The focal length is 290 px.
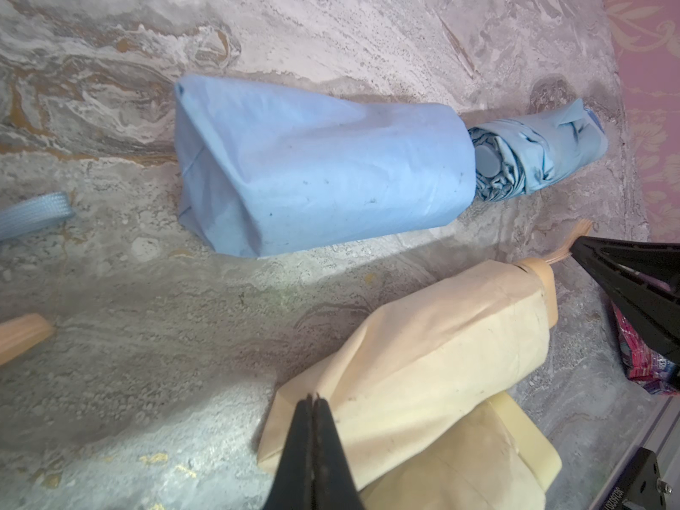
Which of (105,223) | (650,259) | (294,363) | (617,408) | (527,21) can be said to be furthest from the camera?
(617,408)

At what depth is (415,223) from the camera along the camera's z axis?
0.164m

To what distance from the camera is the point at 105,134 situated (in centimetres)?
11.1

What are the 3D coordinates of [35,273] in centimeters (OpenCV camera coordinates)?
(-11.5, 0.6, 9.7)

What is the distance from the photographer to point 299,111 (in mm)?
111

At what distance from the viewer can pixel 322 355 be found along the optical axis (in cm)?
15.8

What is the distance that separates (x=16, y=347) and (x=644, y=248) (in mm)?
345

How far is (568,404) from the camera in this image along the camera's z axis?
0.937 feet

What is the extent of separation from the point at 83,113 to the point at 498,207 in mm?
276

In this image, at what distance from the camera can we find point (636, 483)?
0.323 metres

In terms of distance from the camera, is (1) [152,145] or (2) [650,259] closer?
(1) [152,145]

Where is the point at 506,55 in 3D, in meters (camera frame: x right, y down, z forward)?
(0.149, -0.169, 0.272)

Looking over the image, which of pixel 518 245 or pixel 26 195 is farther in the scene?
pixel 518 245

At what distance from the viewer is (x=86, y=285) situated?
0.105 meters

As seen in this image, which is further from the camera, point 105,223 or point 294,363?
point 294,363

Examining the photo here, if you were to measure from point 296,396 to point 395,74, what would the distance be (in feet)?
0.648

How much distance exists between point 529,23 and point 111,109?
37.1 centimetres

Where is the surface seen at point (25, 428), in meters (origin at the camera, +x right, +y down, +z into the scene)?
(-0.114, 0.059, 0.094)

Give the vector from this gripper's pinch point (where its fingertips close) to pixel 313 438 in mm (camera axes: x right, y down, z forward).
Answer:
(2, -4, -20)

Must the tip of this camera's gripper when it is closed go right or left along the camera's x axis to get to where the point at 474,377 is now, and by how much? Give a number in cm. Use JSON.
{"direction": "right", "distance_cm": 7.2}

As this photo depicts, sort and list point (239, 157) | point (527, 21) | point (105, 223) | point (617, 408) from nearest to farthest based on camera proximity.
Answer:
point (239, 157) < point (105, 223) < point (527, 21) < point (617, 408)

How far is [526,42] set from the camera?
11.48 inches

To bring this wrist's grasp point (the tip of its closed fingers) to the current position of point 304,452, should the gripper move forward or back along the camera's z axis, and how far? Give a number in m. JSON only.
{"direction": "back", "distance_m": 0.025}

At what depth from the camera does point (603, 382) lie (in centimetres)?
32.3

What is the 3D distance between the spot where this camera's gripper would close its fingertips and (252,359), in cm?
5.4

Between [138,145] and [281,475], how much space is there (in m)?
0.130

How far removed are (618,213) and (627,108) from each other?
15.3 cm
